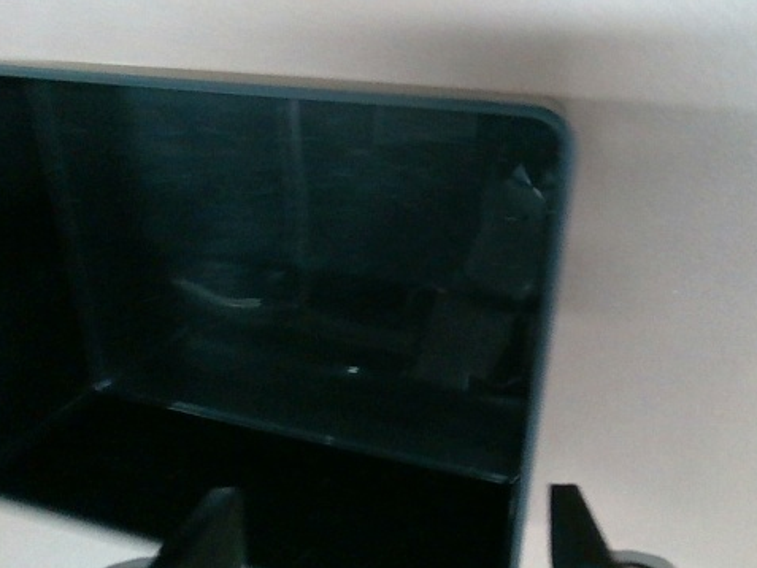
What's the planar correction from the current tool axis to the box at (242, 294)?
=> Shift 105mm to the left and 27mm up.
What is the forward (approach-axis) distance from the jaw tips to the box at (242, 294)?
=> About 214mm along the axis.
